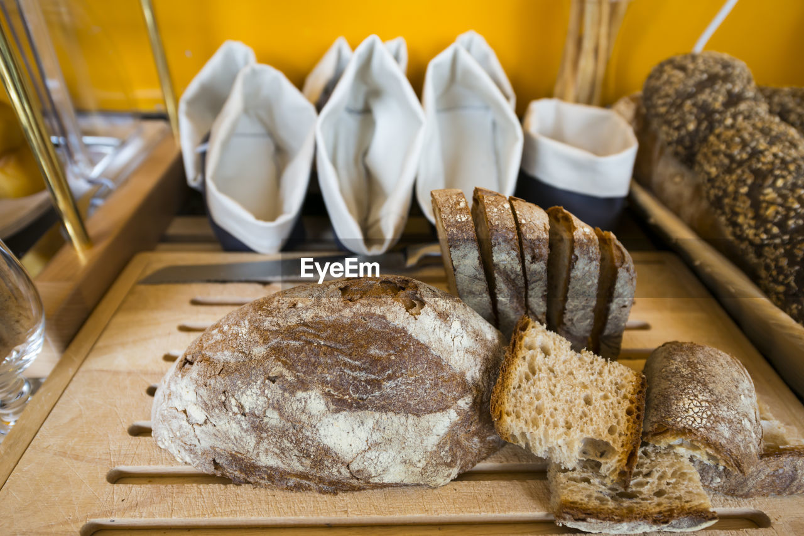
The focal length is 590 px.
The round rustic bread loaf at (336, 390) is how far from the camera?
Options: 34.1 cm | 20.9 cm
34.1 cm
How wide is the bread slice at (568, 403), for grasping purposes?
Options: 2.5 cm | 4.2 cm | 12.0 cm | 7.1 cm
7.1 cm
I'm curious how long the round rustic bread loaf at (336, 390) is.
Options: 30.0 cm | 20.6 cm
20.6 cm
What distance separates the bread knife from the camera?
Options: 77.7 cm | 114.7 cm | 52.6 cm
52.6 cm
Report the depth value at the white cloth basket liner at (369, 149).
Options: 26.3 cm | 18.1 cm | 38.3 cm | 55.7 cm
55.7 cm
